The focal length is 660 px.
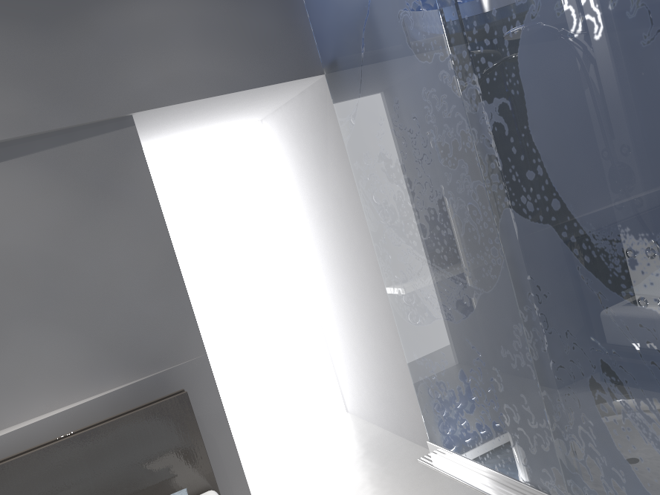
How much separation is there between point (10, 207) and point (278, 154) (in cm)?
180

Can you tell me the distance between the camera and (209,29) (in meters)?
3.00

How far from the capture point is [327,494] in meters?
3.28

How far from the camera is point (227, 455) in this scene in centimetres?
297

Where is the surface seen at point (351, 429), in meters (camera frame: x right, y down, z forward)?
(0.14, 1.12, 4.06)

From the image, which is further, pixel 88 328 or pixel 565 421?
pixel 88 328

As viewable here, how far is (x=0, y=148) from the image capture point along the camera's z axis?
266cm

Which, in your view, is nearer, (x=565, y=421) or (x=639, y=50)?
(x=639, y=50)

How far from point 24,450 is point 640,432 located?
7.15 feet

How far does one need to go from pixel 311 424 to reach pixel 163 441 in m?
1.84

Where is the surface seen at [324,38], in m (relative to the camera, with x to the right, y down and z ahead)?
(-0.03, -0.98, 3.11)

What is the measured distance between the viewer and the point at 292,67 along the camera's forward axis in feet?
10.4

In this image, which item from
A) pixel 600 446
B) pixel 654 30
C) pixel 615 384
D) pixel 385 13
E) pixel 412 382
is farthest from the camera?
pixel 412 382

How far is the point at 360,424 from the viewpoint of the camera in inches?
162

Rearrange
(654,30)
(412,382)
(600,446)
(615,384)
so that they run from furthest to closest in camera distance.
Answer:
1. (412,382)
2. (600,446)
3. (615,384)
4. (654,30)

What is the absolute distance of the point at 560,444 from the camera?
237 centimetres

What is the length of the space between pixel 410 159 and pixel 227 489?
1673 mm

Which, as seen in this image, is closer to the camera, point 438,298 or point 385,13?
point 385,13

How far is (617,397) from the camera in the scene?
6.70 feet

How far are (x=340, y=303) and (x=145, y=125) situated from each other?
1.52 metres

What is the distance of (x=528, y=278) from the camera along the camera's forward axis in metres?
2.25

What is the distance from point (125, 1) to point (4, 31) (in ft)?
1.65

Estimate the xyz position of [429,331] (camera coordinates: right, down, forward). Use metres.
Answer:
(0.46, 0.39, 3.03)
